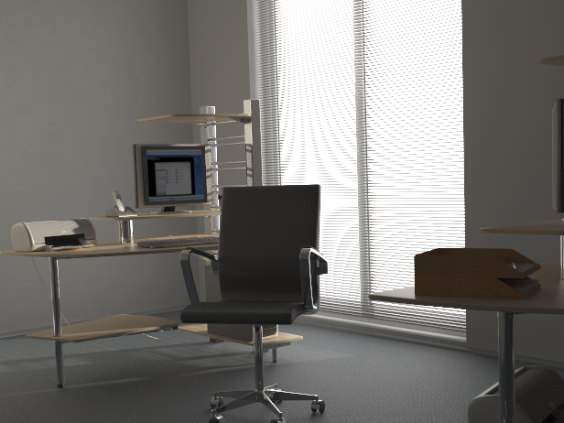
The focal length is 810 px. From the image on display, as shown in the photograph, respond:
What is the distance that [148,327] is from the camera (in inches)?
177

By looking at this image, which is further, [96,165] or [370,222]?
[96,165]

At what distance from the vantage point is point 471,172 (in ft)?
15.7

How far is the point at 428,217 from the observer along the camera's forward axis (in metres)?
5.13

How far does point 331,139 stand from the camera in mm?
5931

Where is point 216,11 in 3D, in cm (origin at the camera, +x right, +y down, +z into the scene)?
(-53, -160, 660)

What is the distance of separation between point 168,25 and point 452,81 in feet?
9.17

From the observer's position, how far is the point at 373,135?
547cm

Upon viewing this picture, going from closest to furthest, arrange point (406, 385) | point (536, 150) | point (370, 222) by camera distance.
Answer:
point (406, 385) → point (536, 150) → point (370, 222)

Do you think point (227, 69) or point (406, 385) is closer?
point (406, 385)

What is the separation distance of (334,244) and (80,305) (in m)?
2.06

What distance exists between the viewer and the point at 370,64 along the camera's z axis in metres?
5.61

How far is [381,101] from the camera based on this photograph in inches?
212

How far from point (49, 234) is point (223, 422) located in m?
1.58

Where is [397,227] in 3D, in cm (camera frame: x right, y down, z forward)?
(78, 11, 549)

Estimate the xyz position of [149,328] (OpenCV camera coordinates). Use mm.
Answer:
(-733, 647, 4472)

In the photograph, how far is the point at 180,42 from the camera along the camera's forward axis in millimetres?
6861

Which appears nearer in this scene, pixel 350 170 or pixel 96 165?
pixel 350 170

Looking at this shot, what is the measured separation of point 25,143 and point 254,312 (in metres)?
3.31

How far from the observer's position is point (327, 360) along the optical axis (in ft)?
15.6

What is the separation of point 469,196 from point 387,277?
918mm

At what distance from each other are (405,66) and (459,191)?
0.90 metres

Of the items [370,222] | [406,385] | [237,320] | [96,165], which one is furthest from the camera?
[96,165]
